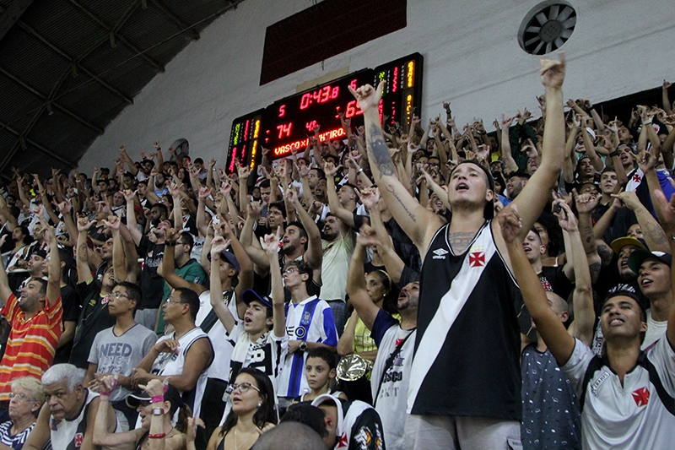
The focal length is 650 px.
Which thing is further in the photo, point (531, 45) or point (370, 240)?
point (531, 45)

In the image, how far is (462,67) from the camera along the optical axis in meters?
9.62

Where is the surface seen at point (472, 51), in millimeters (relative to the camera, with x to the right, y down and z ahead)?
(2006, -2563, 9625)

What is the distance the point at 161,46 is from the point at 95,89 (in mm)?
1812

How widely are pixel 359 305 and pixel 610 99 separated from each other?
565 cm

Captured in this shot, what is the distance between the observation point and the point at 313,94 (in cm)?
1041

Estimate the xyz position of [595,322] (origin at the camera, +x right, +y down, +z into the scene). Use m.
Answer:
(1.48, 0.56, 3.74)

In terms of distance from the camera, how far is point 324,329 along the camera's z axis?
176 inches

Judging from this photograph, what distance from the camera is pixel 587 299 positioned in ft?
11.6

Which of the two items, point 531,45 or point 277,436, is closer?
point 277,436

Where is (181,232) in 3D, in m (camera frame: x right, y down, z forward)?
(-1.49, 0.07, 6.23)

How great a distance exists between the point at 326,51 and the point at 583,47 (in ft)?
15.1

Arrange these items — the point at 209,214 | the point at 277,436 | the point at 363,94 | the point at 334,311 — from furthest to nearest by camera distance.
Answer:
the point at 209,214 > the point at 334,311 > the point at 363,94 > the point at 277,436

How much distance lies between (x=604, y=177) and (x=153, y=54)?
11657 mm

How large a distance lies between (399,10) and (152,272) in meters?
6.64

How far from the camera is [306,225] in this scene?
17.1 ft

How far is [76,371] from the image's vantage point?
434cm

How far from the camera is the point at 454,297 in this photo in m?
2.19

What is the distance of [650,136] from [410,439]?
4.69m

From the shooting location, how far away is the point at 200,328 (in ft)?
16.5

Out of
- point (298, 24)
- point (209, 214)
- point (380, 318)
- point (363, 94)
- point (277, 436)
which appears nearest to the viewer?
point (277, 436)

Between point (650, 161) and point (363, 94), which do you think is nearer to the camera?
point (363, 94)

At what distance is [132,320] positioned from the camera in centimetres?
498
